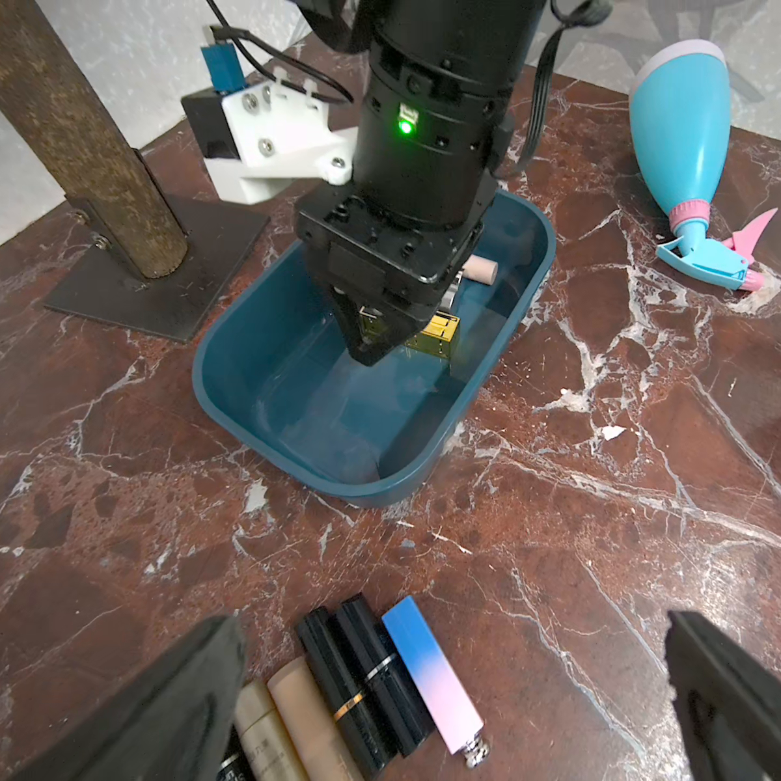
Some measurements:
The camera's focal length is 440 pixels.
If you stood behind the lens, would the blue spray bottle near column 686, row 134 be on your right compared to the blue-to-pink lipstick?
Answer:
yes
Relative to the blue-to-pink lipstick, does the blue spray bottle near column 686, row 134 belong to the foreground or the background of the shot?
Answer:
the background
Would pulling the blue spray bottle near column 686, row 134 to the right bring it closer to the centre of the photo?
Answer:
no
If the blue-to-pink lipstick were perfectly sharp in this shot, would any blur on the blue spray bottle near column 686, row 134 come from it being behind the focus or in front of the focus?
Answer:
behind the focus
